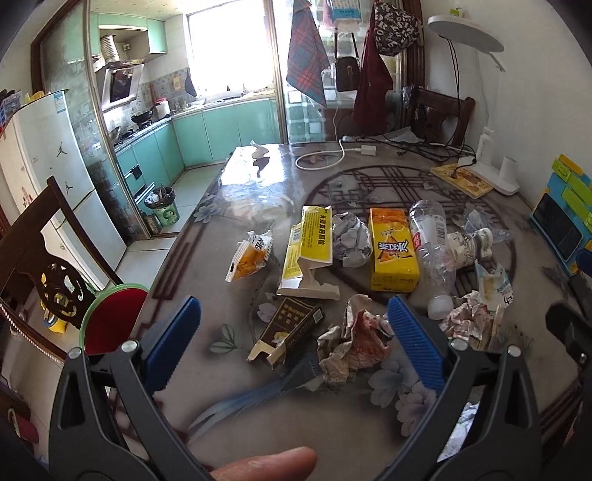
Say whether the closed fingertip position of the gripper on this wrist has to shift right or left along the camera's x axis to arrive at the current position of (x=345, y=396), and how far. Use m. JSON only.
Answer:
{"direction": "right", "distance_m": 0.049}

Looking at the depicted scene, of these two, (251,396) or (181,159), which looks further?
(181,159)

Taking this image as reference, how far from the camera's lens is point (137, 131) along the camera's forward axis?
72.70 inches

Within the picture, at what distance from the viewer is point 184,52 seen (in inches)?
83.10

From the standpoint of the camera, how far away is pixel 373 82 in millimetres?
844

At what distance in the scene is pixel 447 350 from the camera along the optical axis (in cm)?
6.1

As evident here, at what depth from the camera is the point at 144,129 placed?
1.82 meters

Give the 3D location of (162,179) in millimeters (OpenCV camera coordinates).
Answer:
(-1483, -590, 2198)

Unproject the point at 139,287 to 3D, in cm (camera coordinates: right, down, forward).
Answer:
(-34.1, 12.1, 40.4)

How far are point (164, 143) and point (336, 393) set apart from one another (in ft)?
9.18

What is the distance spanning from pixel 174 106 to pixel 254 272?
3395mm

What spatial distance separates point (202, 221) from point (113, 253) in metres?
1.61

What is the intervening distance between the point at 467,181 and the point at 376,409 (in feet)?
1.85

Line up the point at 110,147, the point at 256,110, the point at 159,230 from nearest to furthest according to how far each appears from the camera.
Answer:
1. the point at 110,147
2. the point at 159,230
3. the point at 256,110

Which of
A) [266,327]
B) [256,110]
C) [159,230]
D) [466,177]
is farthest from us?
[256,110]

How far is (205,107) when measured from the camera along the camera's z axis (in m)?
2.27

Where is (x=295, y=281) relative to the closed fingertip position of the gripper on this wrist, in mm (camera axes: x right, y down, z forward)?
(1, 24, 138)

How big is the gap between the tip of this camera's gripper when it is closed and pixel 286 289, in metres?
0.13

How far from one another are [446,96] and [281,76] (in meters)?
0.80

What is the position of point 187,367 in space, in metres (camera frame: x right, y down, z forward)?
(-0.122, 0.154, 0.204)

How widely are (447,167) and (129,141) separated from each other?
7.660ft

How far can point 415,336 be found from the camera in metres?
0.08

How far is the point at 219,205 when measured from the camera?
46.1 centimetres

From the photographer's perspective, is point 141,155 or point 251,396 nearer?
point 251,396

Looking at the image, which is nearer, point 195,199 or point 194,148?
point 195,199

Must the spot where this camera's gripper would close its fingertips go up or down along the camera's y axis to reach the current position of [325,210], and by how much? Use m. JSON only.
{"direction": "up", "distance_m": 0.066}

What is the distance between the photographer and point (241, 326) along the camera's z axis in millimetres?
248
